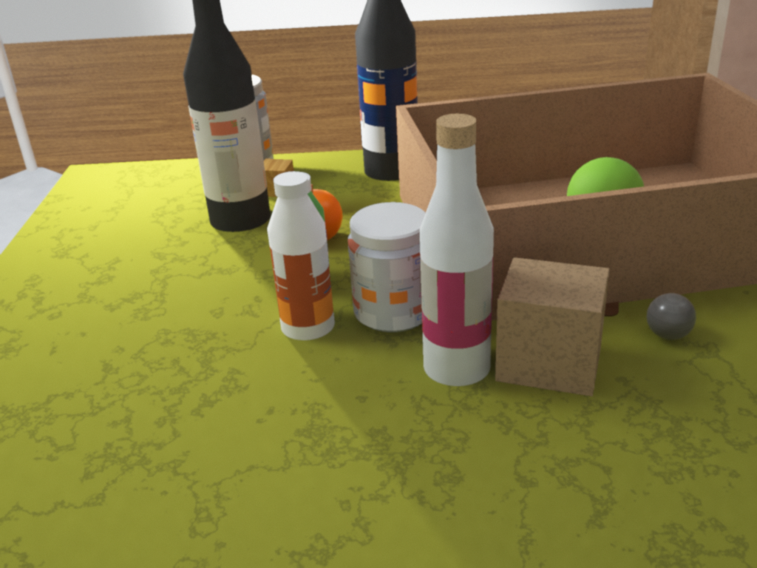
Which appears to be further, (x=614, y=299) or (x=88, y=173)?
(x=88, y=173)

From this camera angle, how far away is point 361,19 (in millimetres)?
1003

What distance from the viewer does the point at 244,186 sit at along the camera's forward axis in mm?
955

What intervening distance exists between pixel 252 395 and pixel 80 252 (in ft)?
1.207

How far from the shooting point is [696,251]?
2.595 ft

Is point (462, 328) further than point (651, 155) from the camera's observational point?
No

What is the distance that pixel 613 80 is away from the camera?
407.7cm

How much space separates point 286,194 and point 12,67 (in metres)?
4.817

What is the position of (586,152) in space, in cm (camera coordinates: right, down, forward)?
(26.7, -16.8, 104.4)

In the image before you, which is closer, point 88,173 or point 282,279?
point 282,279

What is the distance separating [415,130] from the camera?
90.8 cm

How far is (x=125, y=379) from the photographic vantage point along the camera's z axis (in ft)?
2.438

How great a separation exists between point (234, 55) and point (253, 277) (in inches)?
9.63

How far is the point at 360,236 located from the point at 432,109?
0.306 metres

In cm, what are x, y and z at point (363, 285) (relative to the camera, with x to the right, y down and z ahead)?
(-1.4, 0.2, 76.0)

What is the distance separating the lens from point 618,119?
1027mm

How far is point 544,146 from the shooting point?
1.030 metres

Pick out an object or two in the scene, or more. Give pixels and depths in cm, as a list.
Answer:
- ball (671, 316): 72.5 cm
